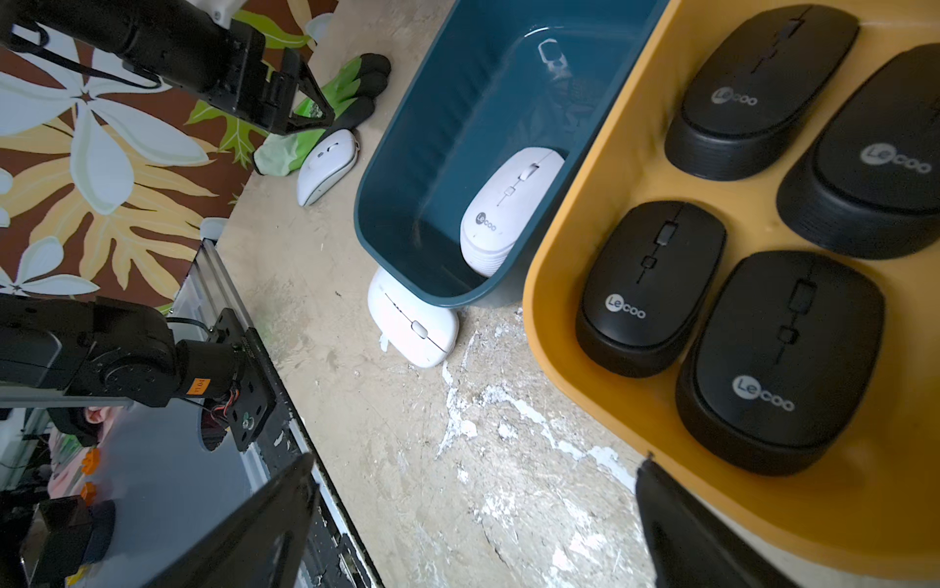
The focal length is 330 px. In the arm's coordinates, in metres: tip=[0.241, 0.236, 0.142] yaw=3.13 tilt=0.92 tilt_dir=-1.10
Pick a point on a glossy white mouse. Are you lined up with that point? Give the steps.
Glossy white mouse: pixel (331, 160)
Spot straight below the gripper: (581, 443)
Error right in the picture ≈ -0.257 m
Error up in the picture ≈ 0.280 m
Picture right, in the arm's axes = (cos(yaw), sin(yaw)) = (cos(3.13), sin(3.13)) = (-1.000, 0.012)
Picture up, in the arm's axes = (-sin(yaw), cos(yaw)) = (-0.012, -1.000)
Move = error right * picture right + error up * picture up = -0.257 * (-1.000, 0.012) + 0.280 * (-0.012, -1.000) = (0.254, -0.283) m
Target = tip + move = (0.241, 0.236) + (0.254, -0.283) = (0.495, -0.047) m
Distance to move = sqrt(0.254^2 + (-0.283)^2) = 0.380 m
Lined up (within 0.02 m)? 0.380 >= 0.02, so no
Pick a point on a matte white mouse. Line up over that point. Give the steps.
Matte white mouse: pixel (419, 325)
Spot straight below the gripper: (581, 443)
Error right in the picture ≈ -0.111 m
Error up in the picture ≈ 0.077 m
Picture right, in the arm's axes = (cos(yaw), sin(yaw)) = (cos(3.13), sin(3.13)) = (-1.000, 0.012)
Picture up, in the arm's axes = (-sin(yaw), cos(yaw)) = (-0.012, -1.000)
Move = error right * picture right + error up * picture up = -0.111 * (-1.000, 0.012) + 0.077 * (-0.012, -1.000) = (0.110, -0.078) m
Target = tip + move = (0.241, 0.236) + (0.110, -0.078) = (0.351, 0.158) m
Distance to move = sqrt(0.110^2 + (-0.078)^2) = 0.135 m
Lined up before moving (within 0.02 m)? 0.135 >= 0.02, so no
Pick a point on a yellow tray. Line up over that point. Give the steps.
Yellow tray: pixel (853, 513)
Spot straight below the gripper: (581, 443)
Error right in the picture ≈ 0.102 m
Error up in the picture ≈ -0.014 m
Picture right, in the arm's axes = (cos(yaw), sin(yaw)) = (cos(3.13), sin(3.13)) = (-1.000, 0.012)
Picture up, in the arm's axes = (-sin(yaw), cos(yaw)) = (-0.012, -1.000)
Move = error right * picture right + error up * picture up = 0.102 * (-1.000, 0.012) + (-0.014) * (-0.012, -1.000) = (-0.102, 0.015) m
Target = tip + move = (0.241, 0.236) + (-0.102, 0.015) = (0.139, 0.251) m
Distance to move = sqrt((-0.102)^2 + 0.015^2) = 0.103 m
Lined up before moving (within 0.02 m)? 0.103 >= 0.02, so no
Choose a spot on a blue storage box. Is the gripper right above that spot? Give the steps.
Blue storage box: pixel (520, 78)
Spot straight below the gripper: (581, 443)
Error right in the picture ≈ -0.021 m
Error up in the picture ≈ 0.275 m
Picture right, in the arm's axes = (cos(yaw), sin(yaw)) = (cos(3.13), sin(3.13)) = (-1.000, 0.012)
Picture up, in the arm's axes = (-sin(yaw), cos(yaw)) = (-0.012, -1.000)
Move = error right * picture right + error up * picture up = -0.021 * (-1.000, 0.012) + 0.275 * (-0.012, -1.000) = (0.018, -0.275) m
Target = tip + move = (0.241, 0.236) + (0.018, -0.275) = (0.259, -0.039) m
Distance to move = sqrt(0.018^2 + (-0.275)^2) = 0.276 m
Lined up (within 0.02 m)? 0.276 >= 0.02, so no
